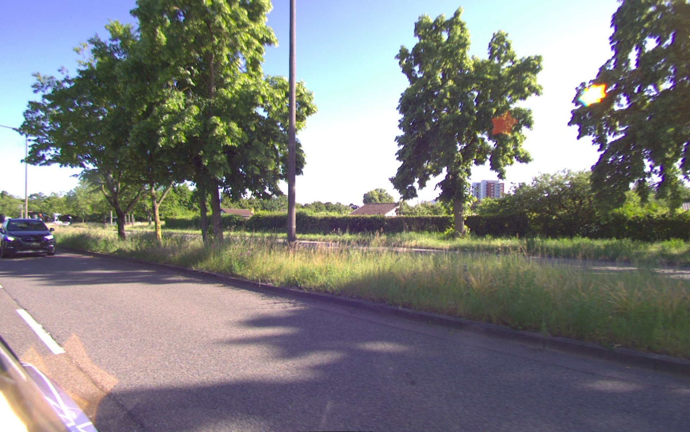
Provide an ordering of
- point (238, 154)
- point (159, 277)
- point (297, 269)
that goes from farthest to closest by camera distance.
1. point (238, 154)
2. point (159, 277)
3. point (297, 269)

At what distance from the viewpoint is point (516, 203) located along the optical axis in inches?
1061

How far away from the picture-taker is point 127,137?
1389cm

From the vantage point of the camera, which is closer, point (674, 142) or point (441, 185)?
point (674, 142)

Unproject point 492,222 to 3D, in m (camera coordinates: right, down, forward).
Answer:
(11.58, 0.57, 27.22)

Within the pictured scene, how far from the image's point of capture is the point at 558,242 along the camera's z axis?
20342 millimetres

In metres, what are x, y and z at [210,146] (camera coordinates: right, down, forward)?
(-4.70, -2.40, 12.99)

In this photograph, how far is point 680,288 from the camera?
171 inches

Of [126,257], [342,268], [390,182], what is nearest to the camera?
[342,268]

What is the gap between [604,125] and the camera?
60.3 feet

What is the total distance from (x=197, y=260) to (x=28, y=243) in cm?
1119

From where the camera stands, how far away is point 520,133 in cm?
1994

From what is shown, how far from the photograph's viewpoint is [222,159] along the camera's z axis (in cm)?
1099

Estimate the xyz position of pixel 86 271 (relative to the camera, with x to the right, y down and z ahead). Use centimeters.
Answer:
(-815, 176, 1152)

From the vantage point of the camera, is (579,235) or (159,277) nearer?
(159,277)

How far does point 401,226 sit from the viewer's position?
3230 cm

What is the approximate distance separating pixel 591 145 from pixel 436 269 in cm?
1709

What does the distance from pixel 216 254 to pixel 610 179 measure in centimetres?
1877

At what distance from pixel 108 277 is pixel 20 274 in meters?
3.42

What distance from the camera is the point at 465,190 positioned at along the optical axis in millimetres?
22714

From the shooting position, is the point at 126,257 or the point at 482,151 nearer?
the point at 126,257

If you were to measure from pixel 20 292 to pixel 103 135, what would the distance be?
11474 mm

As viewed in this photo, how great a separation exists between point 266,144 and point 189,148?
10.3 ft
